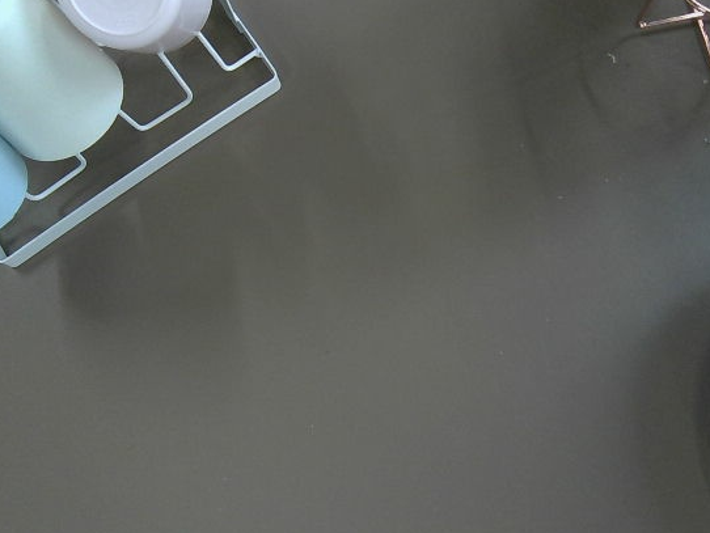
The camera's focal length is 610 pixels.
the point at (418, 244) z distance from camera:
39.3 centimeters
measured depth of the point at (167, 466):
37.5 centimeters
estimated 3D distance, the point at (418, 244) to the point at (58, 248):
24.5 centimeters
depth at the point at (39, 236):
40.6 centimeters
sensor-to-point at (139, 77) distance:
43.5 centimeters
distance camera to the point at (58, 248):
41.5 centimeters
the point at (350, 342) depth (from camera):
38.3 centimeters
